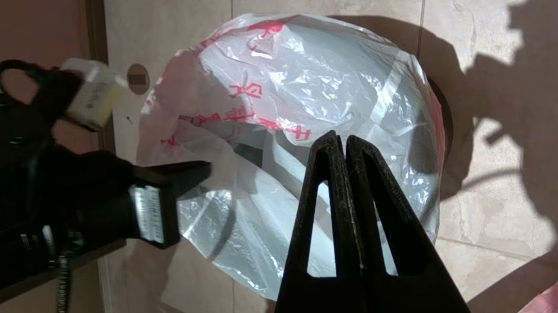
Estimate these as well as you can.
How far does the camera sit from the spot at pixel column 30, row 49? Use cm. 74.8
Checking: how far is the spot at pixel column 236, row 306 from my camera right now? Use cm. 80.4
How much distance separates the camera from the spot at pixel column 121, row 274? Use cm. 97.3
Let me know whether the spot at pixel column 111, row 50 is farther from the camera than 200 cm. no
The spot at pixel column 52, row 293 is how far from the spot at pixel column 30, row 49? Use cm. 50.5
